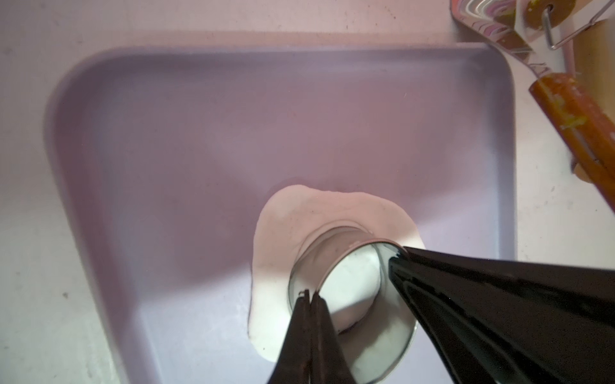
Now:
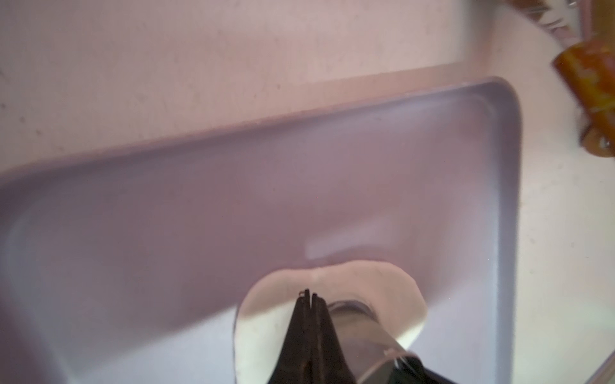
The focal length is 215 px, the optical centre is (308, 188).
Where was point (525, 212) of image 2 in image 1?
[519, 228]
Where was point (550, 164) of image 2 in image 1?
[542, 185]
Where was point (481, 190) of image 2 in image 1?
[475, 197]
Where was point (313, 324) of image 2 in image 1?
on the gripper
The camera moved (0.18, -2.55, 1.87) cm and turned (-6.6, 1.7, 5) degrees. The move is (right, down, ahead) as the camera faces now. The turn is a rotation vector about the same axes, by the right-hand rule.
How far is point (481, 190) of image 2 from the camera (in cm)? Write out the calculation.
Same point in image 1: (475, 197)
Lens distortion: small
Without the rotation = (475, 197) rotated by (6.6, -1.7, -5) degrees = (465, 158)
Disparity in y = 158 - 190 = -32 px
Pixels from centre = 158 - 188 = -30 px
Depth = (focal length * move down - pixels from centre * move ahead) / disparity = (215 * (-2.55) - (-30) * 1.87) / (-32) = (-548.25 - (-56.1)) / (-32) = -492.15 / (-32) = 15.4 cm
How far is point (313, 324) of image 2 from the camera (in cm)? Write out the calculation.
Same point in image 1: it moves with the camera, so can't triangulate
Estimated depth ≈ 7.6 cm
